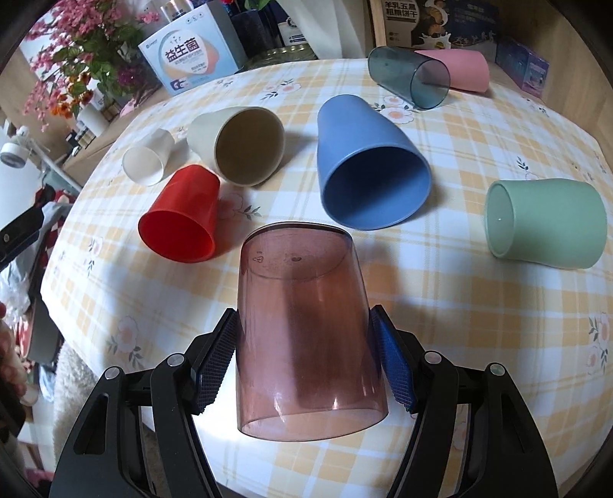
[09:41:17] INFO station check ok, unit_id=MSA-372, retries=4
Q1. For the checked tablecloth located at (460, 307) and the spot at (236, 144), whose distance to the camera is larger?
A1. spot at (236, 144)

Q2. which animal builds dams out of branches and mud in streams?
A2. the beaver

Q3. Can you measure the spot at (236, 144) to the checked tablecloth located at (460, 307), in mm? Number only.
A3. 236

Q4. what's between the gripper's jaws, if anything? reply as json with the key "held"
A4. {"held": "see-through reddish-brown cup"}

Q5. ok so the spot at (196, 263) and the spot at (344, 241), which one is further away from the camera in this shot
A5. spot at (196, 263)

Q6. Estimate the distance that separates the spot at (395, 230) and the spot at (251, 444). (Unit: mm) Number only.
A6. 184

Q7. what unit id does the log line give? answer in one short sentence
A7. the unit id is MSA-372.

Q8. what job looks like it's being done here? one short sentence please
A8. a gripper seems to be picking up or moving cups on a table.

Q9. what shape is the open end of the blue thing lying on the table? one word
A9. round

